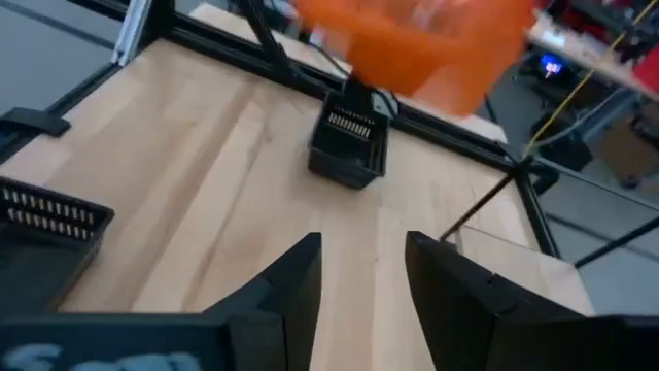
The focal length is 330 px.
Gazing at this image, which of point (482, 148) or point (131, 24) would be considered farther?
point (482, 148)

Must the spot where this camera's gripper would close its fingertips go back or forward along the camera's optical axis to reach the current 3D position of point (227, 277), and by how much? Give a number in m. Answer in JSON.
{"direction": "forward", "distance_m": 0.224}

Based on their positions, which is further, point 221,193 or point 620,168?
point 620,168

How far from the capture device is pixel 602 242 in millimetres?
2214

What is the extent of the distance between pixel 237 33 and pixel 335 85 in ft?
0.678

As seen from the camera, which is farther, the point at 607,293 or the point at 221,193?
the point at 607,293

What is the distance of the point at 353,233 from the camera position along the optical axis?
42.7cm

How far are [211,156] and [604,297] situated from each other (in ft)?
7.777

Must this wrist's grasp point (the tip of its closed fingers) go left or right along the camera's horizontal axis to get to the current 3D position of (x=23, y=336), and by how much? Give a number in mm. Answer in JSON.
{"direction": "left", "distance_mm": 43}

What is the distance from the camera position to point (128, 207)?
0.344 m

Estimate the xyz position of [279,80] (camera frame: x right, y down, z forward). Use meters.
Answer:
(-0.090, -0.185, 0.580)

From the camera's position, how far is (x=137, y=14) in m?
0.479

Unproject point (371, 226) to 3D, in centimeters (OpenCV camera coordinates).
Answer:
(5.4, 5.2, 44.5)

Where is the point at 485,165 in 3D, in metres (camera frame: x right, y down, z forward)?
(0.302, -0.042, 0.648)

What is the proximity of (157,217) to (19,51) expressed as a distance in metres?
1.825

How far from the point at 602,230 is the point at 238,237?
281.6cm

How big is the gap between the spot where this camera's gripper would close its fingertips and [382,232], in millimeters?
343

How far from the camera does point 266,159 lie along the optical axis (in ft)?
1.499

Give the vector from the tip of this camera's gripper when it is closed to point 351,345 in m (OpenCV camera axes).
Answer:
(0.010, 0.140, 0.224)

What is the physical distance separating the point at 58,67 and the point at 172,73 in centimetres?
148.7

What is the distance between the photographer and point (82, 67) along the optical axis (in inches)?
61.93

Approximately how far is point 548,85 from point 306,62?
3947 mm

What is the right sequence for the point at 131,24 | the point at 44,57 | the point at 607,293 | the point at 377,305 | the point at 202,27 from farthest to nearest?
the point at 607,293, the point at 44,57, the point at 202,27, the point at 131,24, the point at 377,305

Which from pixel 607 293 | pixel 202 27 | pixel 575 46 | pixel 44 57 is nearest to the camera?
pixel 202 27

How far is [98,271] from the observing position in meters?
0.296

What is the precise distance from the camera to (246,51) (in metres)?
0.586

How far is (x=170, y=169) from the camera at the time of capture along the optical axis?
392 mm
